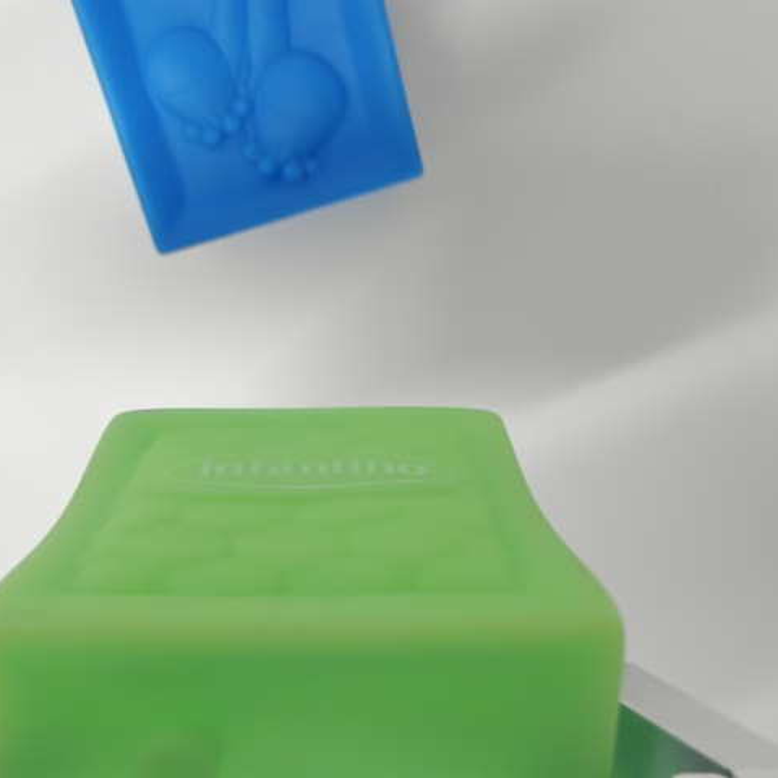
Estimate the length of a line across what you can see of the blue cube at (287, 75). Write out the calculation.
Physical size ≈ 5.3 cm
Edge pixels: (117, 127), (393, 43)
Size in the image = sqrt((393 - 117)^2 + (127 - 43)^2) = 288 px
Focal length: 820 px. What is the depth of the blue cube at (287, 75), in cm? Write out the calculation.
Depth = focal length * physical size / size in the image = 820 * 5.3 / 288 = 15.1 cm
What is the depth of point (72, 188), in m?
0.207
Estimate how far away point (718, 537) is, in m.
0.233
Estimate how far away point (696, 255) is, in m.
0.210
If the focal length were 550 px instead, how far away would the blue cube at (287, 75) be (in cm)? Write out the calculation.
Depth = focal length * physical size / size in the image = 550 * 5.3 / 288 = 10.1 cm
